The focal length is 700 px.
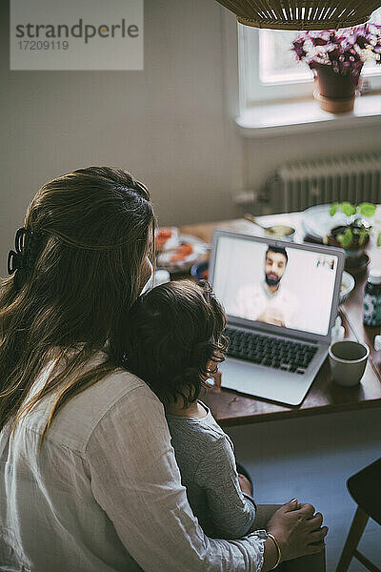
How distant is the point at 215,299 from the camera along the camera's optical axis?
4.21ft

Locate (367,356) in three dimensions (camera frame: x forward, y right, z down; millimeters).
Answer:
(1566, 397, 157)

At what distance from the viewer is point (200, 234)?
227 cm

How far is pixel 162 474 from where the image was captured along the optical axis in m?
1.09

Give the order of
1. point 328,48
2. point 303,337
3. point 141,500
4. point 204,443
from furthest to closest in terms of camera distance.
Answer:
point 328,48, point 303,337, point 204,443, point 141,500

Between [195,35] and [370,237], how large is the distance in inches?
40.9

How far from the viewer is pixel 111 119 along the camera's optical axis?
106 inches

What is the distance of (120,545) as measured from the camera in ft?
3.78

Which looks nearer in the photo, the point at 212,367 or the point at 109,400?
the point at 109,400

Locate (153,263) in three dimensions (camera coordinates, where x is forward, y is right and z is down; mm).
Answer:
(1380, -73, -44)

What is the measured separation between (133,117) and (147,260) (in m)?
1.57

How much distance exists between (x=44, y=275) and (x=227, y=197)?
1851mm

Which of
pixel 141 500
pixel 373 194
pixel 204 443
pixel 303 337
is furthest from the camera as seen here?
pixel 373 194

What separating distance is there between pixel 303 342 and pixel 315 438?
78 cm

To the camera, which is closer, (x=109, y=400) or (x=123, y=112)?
(x=109, y=400)

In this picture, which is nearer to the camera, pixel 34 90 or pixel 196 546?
pixel 196 546

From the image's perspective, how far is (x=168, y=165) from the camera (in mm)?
2818

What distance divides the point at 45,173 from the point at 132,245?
1.72 metres

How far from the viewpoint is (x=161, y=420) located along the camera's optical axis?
3.65 feet

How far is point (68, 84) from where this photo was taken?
2.61m

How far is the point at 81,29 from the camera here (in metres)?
2.52

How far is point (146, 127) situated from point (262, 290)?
3.97ft

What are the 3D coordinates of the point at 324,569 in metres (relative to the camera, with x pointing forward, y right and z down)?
(1.49, 0.29, 0.61)
